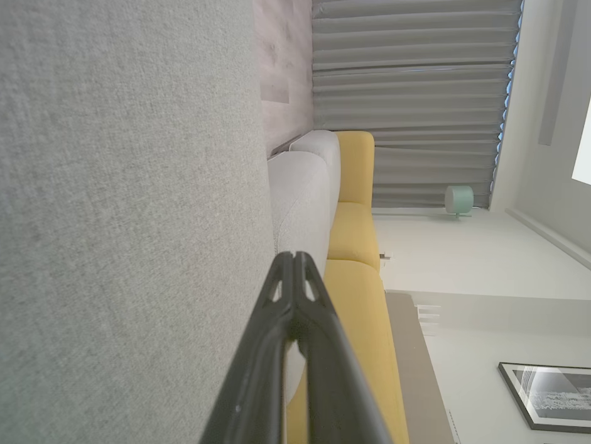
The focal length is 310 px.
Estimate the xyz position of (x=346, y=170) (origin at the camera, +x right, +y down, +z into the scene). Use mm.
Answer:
(452, -459, 2780)

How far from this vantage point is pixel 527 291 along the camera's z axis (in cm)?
192.5

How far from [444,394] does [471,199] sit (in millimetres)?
2072

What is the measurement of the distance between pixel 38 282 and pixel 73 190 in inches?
1.46

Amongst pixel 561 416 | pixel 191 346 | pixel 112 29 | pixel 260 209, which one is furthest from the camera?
pixel 561 416

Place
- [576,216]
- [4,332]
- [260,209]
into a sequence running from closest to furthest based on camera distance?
[4,332] → [260,209] → [576,216]

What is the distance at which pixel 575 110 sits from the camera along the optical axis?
258.3 centimetres

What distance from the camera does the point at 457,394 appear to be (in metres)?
1.549

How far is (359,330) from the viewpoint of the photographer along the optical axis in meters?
1.202

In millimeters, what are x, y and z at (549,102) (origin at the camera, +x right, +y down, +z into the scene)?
(2414, -1139, 2923)

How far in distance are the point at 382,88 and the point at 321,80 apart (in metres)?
0.660

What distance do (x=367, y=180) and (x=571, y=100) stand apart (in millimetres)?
1869

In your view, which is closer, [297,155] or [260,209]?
[260,209]

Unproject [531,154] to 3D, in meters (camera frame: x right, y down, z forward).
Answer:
(2.429, -0.697, 3.183)

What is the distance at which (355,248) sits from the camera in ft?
6.157

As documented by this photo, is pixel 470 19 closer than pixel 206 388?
No

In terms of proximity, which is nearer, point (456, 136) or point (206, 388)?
point (206, 388)

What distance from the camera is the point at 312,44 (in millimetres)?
3285

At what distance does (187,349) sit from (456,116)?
3.747 m

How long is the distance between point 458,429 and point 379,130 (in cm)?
288.0

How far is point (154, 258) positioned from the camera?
0.165 metres

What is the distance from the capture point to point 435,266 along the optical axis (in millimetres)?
2293

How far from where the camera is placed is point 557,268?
2.195m
